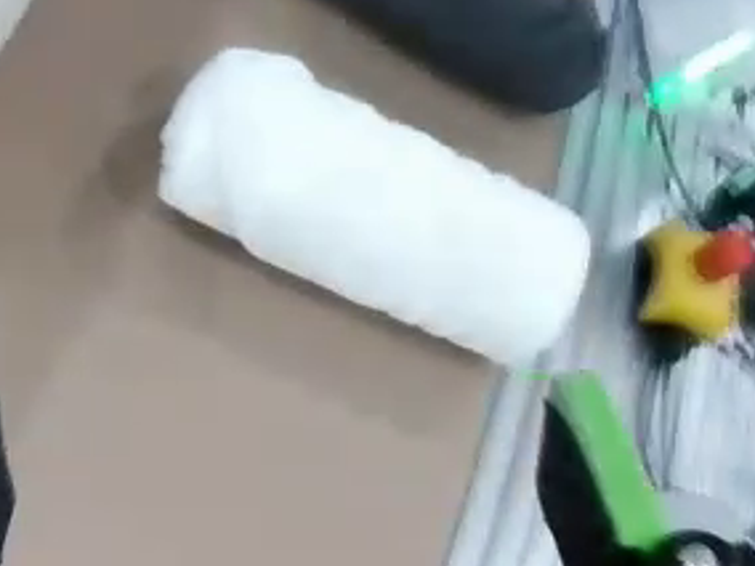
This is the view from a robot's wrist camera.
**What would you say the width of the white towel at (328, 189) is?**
Around 83 mm, I'd say.

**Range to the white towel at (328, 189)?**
I'd estimate 424 mm.

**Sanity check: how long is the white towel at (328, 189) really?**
I'd put the white towel at (328, 189) at 212 mm.

